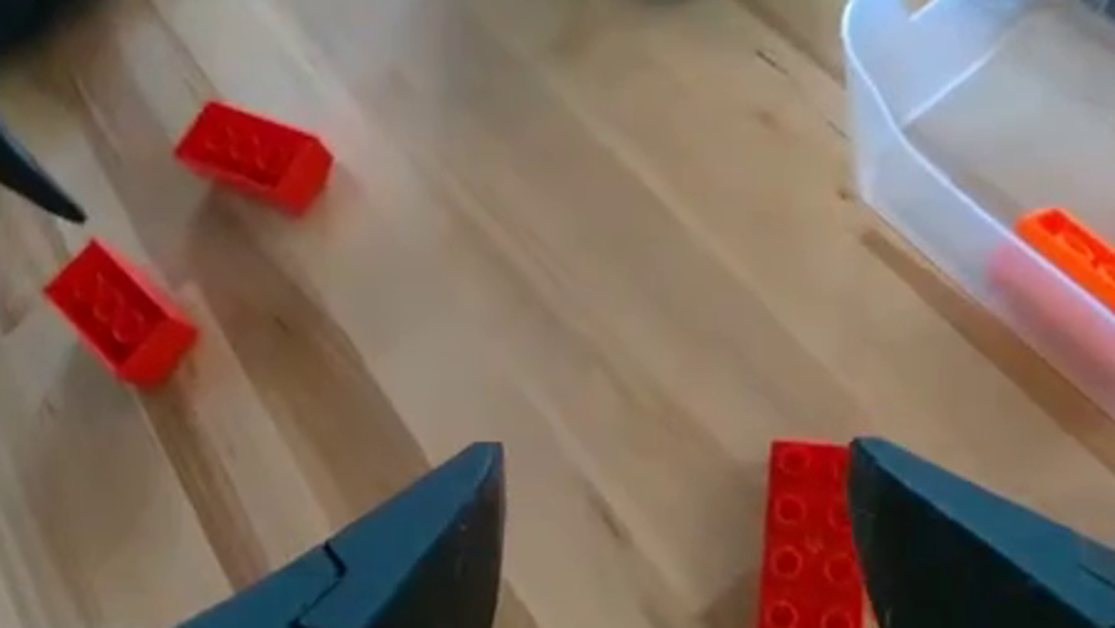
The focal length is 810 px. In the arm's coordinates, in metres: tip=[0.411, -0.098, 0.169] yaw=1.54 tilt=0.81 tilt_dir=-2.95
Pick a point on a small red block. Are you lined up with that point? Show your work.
Small red block: at (810, 579)
Where the gripper would land, going straight down: (756, 601)
Gap right in the picture ≈ 0.017 m
Gap up in the picture ≈ 0.006 m
Picture right, in the arm's axes = (cos(yaw), sin(yaw)) = (cos(1.54), sin(1.54)) = (0.031, 1.000)
Picture up, in the arm's axes = (-sin(yaw), cos(yaw)) = (-1.000, 0.031)
Move = gap right × picture right + gap up × picture up = 0.017 × (0.031, 1.000) + 0.006 × (-1.000, 0.031) = (-0.005, 0.017) m
Target = tip + move = (0.411, -0.098) + (-0.005, 0.017) = (0.406, -0.081) m
Distance to move = √((-0.005)² + 0.017²) = 0.018 m
Lined up (within 0.02 m)? 0.018 < 0.02, so yes
